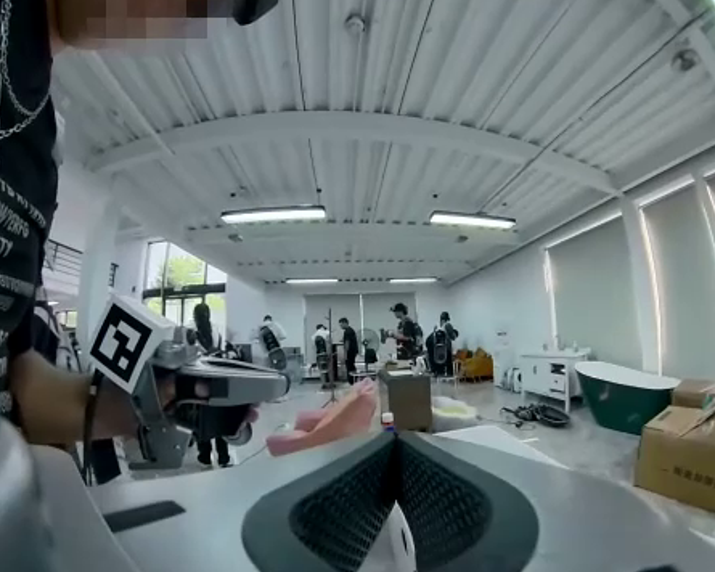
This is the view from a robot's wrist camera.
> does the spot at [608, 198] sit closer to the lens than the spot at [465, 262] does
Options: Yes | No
Yes
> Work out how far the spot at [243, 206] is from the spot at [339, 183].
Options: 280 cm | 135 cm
135 cm
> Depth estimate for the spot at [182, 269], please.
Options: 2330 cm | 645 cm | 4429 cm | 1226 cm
645 cm
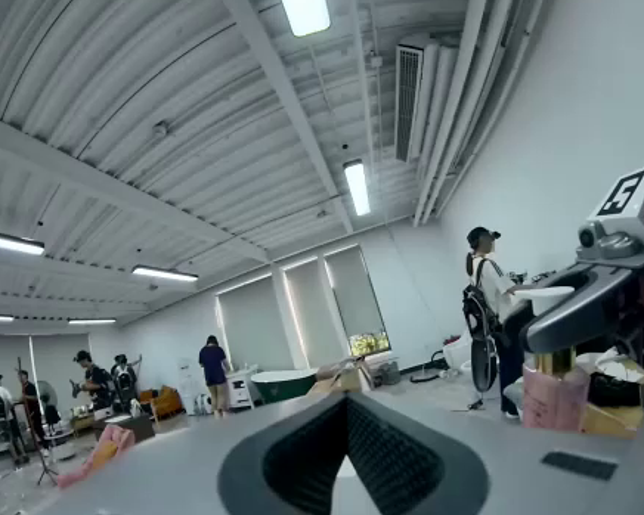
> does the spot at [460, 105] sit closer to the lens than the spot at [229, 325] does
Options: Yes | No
Yes
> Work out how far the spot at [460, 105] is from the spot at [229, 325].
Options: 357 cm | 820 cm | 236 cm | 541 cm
541 cm
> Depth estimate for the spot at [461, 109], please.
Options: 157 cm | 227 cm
157 cm
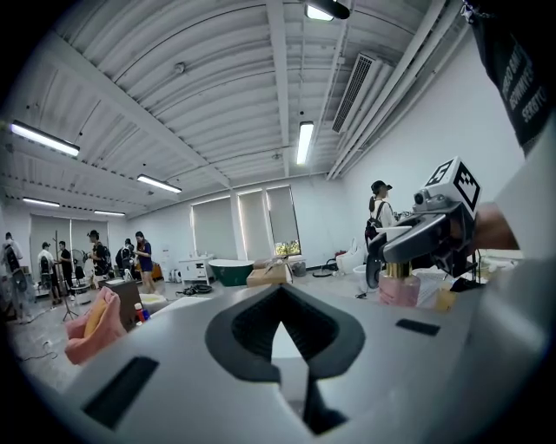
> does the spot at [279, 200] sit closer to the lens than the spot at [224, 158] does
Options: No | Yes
No
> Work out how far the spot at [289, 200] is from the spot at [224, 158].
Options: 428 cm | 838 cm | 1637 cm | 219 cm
219 cm
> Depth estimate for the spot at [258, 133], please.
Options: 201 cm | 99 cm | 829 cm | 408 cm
201 cm
